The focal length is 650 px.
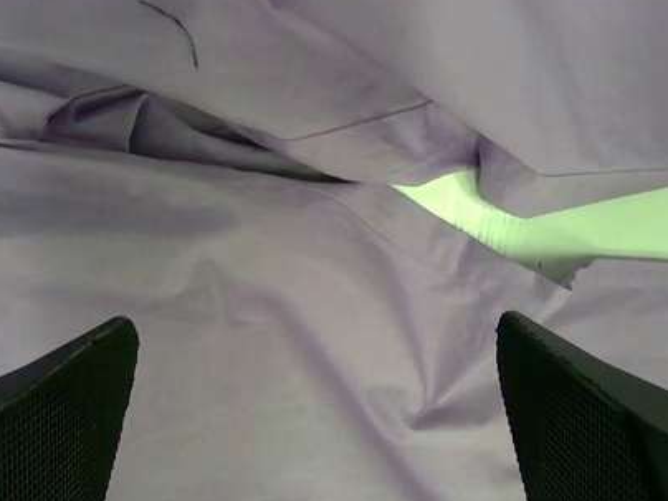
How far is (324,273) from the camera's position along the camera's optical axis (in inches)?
10.99

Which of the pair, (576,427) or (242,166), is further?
(242,166)

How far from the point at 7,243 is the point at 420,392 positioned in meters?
0.219

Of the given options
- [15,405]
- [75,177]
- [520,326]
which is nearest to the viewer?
[15,405]

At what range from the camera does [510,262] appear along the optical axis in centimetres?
34.7

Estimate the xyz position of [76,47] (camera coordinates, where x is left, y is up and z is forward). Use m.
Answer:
(0.087, 0.069, 0.216)

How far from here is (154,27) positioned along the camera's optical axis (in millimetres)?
226

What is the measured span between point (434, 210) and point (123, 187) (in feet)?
0.531

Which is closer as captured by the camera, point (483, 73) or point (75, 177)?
point (75, 177)

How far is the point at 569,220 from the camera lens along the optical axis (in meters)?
0.367

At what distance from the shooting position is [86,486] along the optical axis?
0.117 m

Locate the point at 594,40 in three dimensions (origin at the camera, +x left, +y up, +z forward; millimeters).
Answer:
(-137, 111, 343)

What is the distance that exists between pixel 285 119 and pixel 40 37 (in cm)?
9.2

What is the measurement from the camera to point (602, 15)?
1.120 feet

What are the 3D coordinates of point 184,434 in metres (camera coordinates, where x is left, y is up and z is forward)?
(0.058, -0.071, 0.249)

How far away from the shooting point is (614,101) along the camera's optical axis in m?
0.356

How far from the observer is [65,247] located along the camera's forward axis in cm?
22.0

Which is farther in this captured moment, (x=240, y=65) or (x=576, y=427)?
(x=240, y=65)

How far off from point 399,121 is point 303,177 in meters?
0.050

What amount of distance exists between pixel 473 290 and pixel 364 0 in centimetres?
16.2

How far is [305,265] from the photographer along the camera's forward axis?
270mm

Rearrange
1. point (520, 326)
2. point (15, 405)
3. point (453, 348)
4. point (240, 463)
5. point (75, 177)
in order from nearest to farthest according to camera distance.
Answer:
point (15, 405) < point (520, 326) < point (75, 177) < point (240, 463) < point (453, 348)

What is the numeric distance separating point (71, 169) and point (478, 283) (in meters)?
0.214
